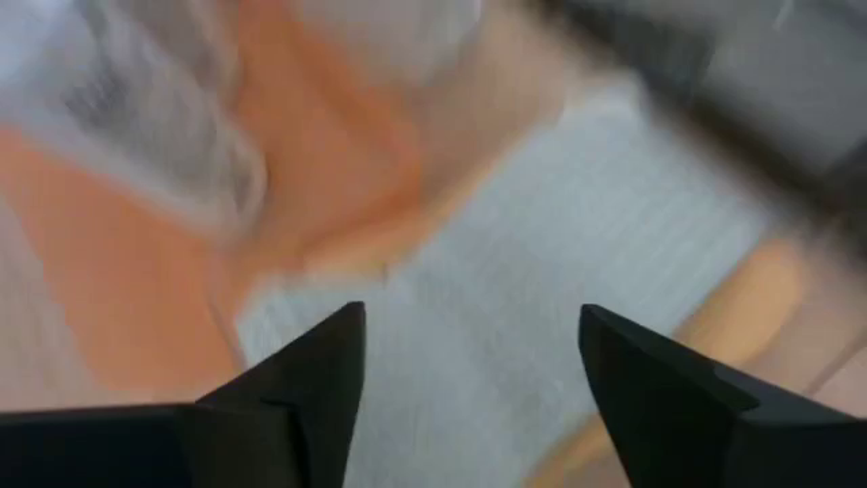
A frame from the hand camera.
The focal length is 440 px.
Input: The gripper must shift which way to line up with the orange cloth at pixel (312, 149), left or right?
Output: Left for the orange cloth at pixel (312, 149).
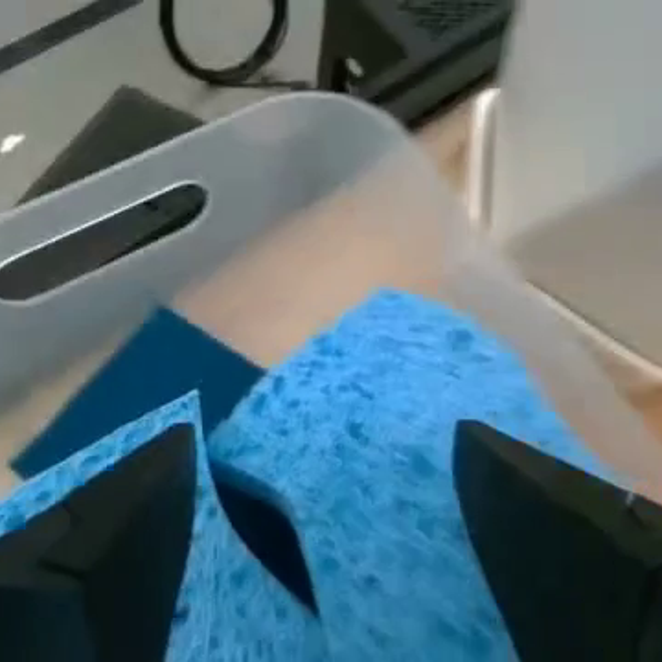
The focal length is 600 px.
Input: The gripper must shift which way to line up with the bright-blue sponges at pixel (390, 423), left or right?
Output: Right for the bright-blue sponges at pixel (390, 423).
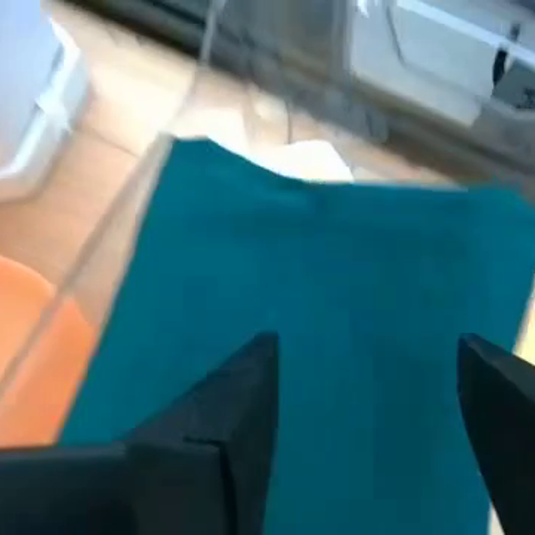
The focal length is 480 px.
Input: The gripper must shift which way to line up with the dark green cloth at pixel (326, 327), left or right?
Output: Left for the dark green cloth at pixel (326, 327).
